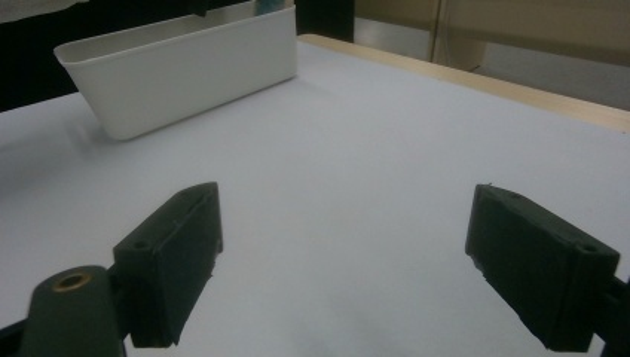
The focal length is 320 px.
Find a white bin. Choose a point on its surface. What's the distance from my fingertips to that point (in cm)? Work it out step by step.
Where the fingertips would meet: pixel (340, 197), depth ≈ 11.2 cm
White bin: pixel (153, 72), depth ≈ 34.9 cm
Forward = object depth − fingertip depth = 34.9 − 11.2 = 23.7 cm
Right of the fingertips ≈ -18.3 cm
Down from the fingertips ≈ -12.2 cm
Distance = √(forward² + right² + down²) = √(23.7² + (-18.3)² + (-12.2)²) = 32.3 cm
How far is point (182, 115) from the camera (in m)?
0.391
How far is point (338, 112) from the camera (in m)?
0.387
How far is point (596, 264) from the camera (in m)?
0.064
